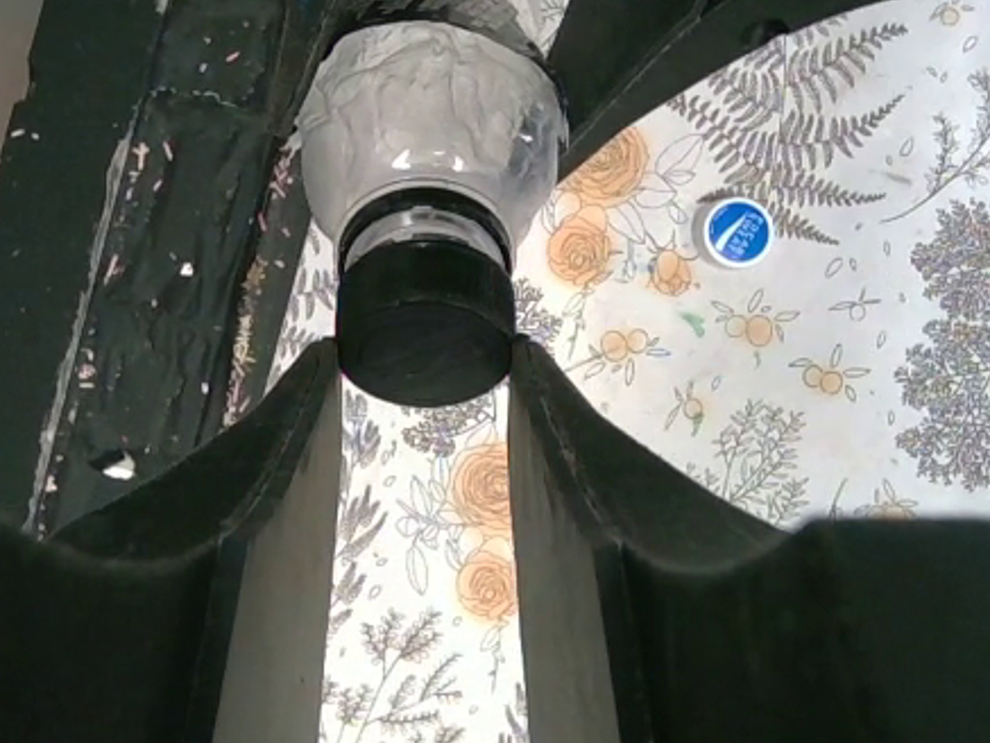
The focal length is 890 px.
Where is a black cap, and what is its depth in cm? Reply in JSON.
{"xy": [424, 304], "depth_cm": 13.6}
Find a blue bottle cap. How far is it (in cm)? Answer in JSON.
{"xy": [737, 229], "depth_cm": 36.0}
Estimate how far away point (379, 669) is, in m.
0.377
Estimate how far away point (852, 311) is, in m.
0.371
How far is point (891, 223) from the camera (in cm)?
37.2
